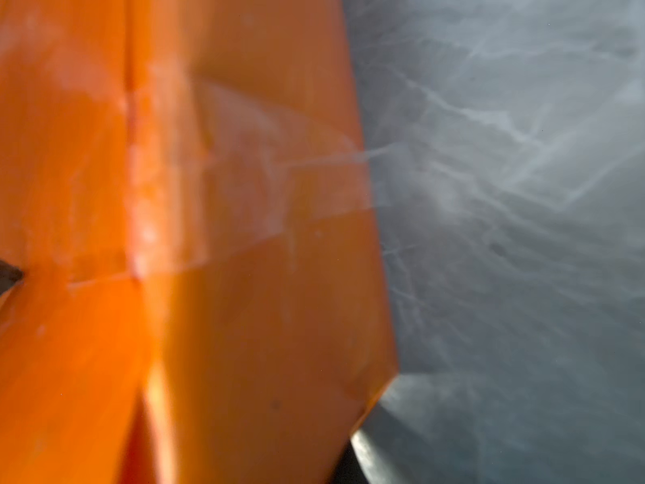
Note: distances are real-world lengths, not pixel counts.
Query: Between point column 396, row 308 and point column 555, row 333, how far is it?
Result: 40mm.
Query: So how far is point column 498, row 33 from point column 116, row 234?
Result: 108mm.
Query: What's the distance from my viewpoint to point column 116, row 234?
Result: 42mm.
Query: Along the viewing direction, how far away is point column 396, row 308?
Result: 92mm.
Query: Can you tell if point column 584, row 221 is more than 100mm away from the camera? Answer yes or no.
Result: No.
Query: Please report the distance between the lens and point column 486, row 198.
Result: 80mm.
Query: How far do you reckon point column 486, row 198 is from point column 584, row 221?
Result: 21mm.
